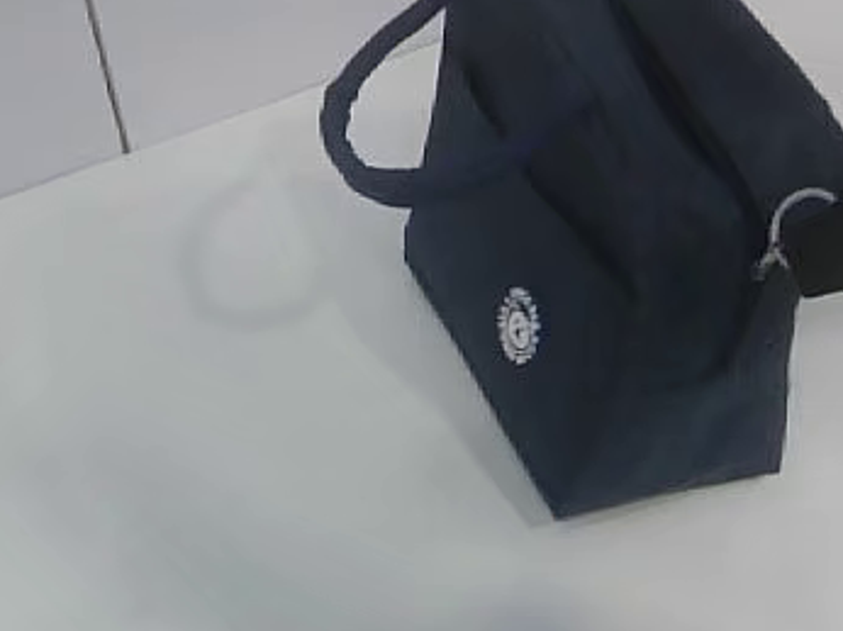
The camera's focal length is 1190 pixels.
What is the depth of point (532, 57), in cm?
47.4
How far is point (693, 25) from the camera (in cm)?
47.4
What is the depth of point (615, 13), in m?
0.489
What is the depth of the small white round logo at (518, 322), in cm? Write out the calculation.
Physical size ≈ 3.5 cm
Edges: (518, 288), (518, 364)
Apparent size = 364 − 288 = 76 px
Depth = focal length × physical size ÷ apparent size = 1190 × 3.5 ÷ 76 = 54.8 cm
